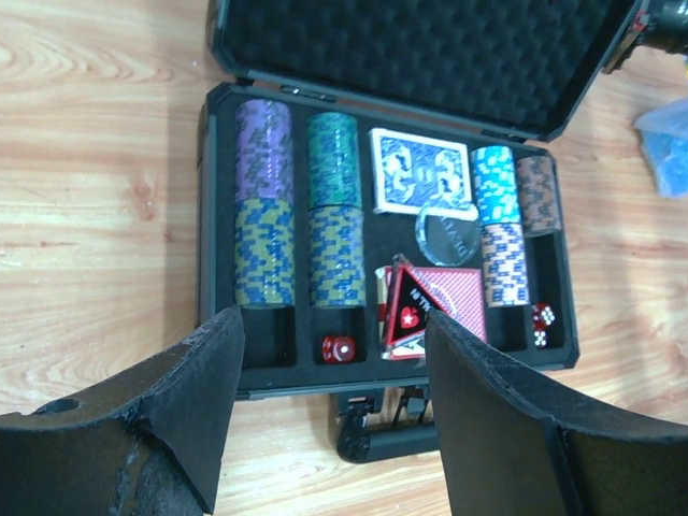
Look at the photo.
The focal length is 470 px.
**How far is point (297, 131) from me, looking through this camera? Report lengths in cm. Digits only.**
33.0

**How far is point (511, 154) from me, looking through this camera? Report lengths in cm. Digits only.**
40.4

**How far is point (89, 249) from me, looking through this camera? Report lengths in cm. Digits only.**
30.3

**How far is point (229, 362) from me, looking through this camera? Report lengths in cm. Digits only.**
12.5

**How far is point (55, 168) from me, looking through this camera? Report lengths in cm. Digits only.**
30.2

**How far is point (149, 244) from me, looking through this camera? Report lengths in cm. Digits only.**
32.1

